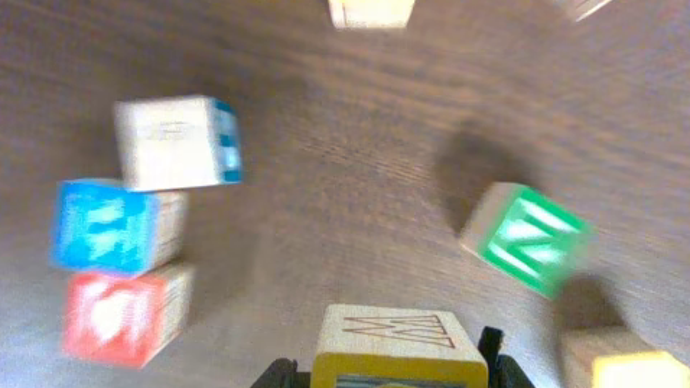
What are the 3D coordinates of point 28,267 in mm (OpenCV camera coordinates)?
(-133, 31, 200)

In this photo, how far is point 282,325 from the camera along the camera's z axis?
19.9 cm

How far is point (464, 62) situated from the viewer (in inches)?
7.55

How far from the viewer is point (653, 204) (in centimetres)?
19.3

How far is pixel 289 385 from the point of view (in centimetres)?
7.7

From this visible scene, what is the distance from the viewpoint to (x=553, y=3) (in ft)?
0.623

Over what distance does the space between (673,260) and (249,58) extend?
19.9 centimetres

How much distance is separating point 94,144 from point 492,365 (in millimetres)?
181

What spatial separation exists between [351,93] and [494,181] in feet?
0.228

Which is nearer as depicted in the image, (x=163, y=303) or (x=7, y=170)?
(x=163, y=303)

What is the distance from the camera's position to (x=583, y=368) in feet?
0.587

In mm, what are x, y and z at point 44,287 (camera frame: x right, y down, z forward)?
(-127, 40, 201)

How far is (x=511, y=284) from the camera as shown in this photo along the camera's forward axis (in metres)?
0.196

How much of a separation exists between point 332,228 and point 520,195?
0.076 m

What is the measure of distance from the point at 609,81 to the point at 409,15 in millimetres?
88

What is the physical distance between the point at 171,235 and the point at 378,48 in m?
0.112

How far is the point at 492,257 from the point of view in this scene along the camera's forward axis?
0.164m

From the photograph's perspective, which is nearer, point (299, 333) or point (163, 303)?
point (163, 303)

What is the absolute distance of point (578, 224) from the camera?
163 mm

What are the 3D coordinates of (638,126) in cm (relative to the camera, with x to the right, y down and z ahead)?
(12.3, -2.8, 19.2)

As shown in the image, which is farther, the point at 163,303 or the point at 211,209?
the point at 211,209
